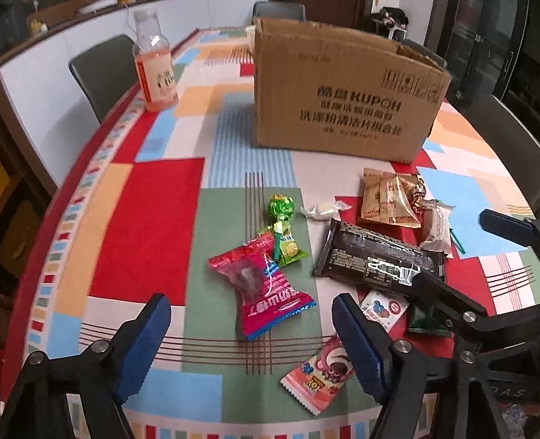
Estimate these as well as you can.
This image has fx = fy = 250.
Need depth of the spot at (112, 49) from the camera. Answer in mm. 623 mm
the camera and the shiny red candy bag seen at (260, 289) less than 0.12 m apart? No
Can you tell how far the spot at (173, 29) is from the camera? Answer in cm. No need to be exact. 147 cm
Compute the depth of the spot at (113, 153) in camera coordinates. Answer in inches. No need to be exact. 12 in
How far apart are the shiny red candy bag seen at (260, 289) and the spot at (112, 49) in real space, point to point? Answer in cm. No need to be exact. 99 cm
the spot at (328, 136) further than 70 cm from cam No
